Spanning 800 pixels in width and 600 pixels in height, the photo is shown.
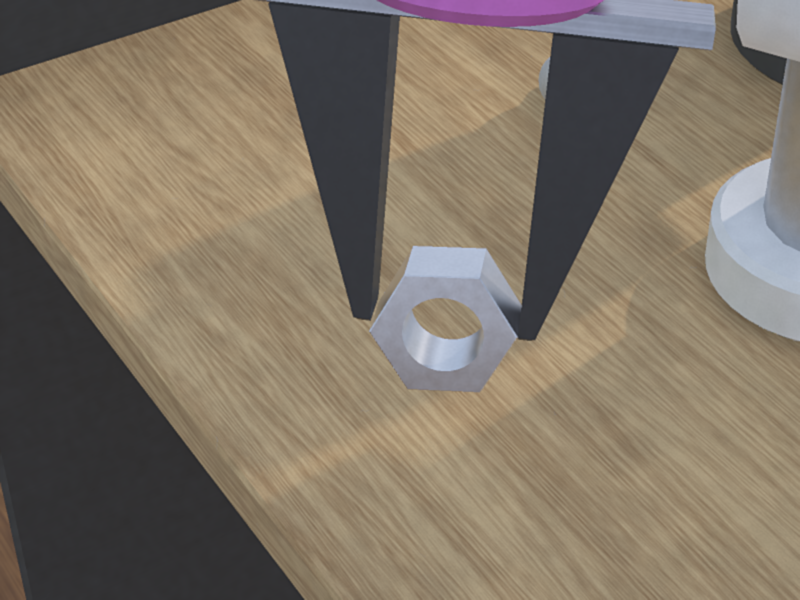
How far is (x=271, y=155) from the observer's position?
3.100 ft

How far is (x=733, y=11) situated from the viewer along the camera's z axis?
102.2 centimetres

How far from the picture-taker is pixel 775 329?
822 millimetres

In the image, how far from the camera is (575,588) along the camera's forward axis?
27.90 inches

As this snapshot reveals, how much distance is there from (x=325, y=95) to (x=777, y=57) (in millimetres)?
630

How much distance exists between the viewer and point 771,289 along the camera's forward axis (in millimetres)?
810

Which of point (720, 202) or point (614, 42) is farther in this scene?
point (720, 202)

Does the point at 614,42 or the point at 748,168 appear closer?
the point at 614,42

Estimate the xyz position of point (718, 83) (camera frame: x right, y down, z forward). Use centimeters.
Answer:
(18.3, -12.5, 99.7)

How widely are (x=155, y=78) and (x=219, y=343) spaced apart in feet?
0.785

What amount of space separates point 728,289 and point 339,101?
1.530 feet

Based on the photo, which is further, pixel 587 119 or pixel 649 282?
pixel 649 282

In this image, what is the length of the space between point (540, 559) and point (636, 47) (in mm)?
371

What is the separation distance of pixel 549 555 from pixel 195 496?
24.47 inches

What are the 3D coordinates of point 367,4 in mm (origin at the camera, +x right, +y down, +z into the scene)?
(-7, -67, 393)

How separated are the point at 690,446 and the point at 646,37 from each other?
409mm

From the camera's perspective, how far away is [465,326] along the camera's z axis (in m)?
0.835

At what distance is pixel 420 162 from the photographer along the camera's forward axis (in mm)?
939

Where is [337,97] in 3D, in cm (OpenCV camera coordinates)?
(-1.5, -4.7, 40.4)

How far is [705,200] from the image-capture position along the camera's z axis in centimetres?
91.1

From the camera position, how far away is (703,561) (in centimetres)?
71.9
